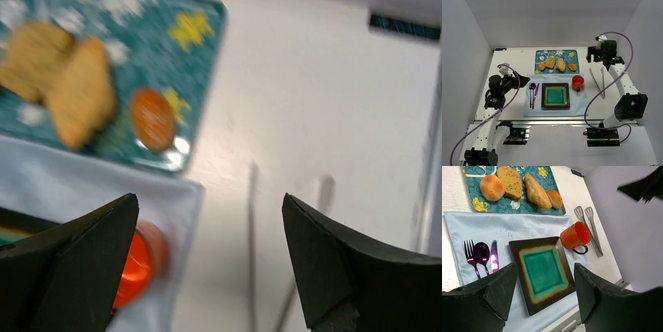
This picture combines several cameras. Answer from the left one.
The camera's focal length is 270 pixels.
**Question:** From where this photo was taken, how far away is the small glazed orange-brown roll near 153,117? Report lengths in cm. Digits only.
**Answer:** 33.9

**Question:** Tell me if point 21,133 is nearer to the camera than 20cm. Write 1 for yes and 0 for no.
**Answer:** 0

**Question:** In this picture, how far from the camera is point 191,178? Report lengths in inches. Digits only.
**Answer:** 14.8

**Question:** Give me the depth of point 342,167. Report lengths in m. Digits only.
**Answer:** 0.378

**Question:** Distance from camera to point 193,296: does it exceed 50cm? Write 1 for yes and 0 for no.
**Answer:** 0

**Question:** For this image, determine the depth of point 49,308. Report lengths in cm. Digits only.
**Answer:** 7.5

